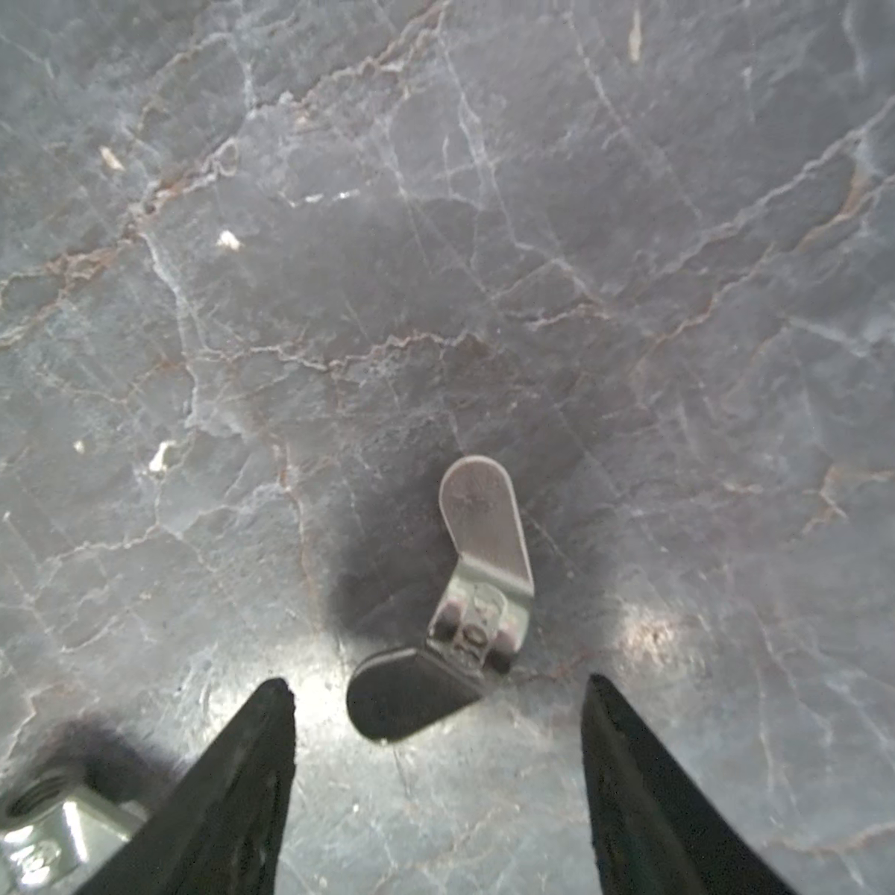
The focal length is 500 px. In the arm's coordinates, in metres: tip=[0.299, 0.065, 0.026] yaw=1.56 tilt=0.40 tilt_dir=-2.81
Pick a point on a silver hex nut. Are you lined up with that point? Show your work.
Silver hex nut: pixel (60, 827)
Where the gripper would land: (432, 713)
Offset right in the image ≈ -0.084 m
Offset up in the image ≈ -0.034 m
Image right, in the arm's axes = (cos(yaw), sin(yaw)) = (cos(1.56), sin(1.56)) = (0.011, 1.000)
Image up, in the arm's axes = (-sin(yaw), cos(yaw)) = (-1.000, 0.011)
Move = offset right * image right + offset up * image up = -0.084 * (0.011, 1.000) + (-0.034) * (-1.000, 0.011) = (0.033, -0.084) m
New position = tip + move = (0.299, 0.065) + (0.033, -0.084) = (0.332, -0.019) m
Distance to move = sqrt(0.033^2 + (-0.084)^2) = 0.090 m
Lined up (within 0.02 m)? 0.090 >= 0.02, so no
